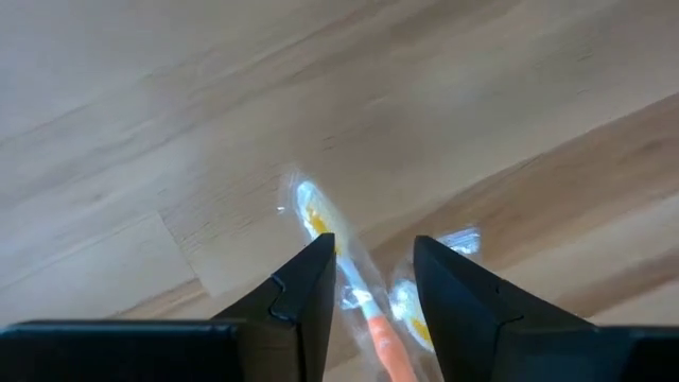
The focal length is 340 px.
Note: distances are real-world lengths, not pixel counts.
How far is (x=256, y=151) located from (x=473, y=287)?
0.09 m

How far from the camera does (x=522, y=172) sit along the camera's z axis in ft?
0.48

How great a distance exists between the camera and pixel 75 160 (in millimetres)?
124

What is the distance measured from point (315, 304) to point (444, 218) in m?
0.09

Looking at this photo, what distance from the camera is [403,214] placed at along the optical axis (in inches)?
5.69

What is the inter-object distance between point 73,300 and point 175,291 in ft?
0.13

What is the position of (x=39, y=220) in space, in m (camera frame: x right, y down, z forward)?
(-0.114, 0.010, 0.128)

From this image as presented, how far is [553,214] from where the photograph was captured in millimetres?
153

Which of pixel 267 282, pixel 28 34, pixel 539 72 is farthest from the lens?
pixel 539 72

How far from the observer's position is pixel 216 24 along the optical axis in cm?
12.0

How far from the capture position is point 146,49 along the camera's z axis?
119 mm

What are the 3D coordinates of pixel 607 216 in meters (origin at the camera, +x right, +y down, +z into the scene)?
(0.122, 0.011, 0.156)

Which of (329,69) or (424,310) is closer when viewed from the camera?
(424,310)

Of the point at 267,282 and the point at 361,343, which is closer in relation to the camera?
the point at 267,282

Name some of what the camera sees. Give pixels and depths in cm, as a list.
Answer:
- orange toothbrush (373, 329): 15.5 cm

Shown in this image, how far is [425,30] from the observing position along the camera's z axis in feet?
0.42

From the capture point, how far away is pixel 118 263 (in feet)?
0.44

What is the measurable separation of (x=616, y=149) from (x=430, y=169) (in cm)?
8.5
